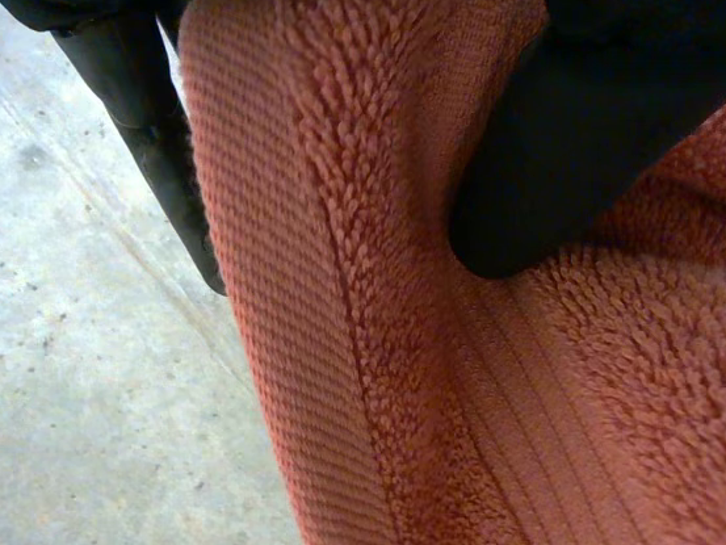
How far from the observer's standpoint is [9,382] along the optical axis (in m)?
0.669

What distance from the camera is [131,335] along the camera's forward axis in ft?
2.372

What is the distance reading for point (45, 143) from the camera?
822 mm

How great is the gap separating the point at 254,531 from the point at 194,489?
93 millimetres

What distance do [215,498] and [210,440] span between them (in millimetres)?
74

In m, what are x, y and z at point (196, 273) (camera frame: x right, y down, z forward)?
(-0.251, 0.002, 0.780)

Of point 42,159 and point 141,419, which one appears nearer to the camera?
point 141,419

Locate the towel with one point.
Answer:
[475,402]

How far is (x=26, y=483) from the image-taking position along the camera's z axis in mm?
625

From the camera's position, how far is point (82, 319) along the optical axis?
719 millimetres

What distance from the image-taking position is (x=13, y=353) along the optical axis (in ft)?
2.245

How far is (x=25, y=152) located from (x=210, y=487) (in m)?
0.588

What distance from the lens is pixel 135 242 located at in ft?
2.565

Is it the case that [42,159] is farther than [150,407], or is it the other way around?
[42,159]

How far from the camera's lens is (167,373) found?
0.711 meters

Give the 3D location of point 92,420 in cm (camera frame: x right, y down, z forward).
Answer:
(-35.2, 19.4, 66.8)

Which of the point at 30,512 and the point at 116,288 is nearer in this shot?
the point at 30,512

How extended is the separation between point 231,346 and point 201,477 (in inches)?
7.11
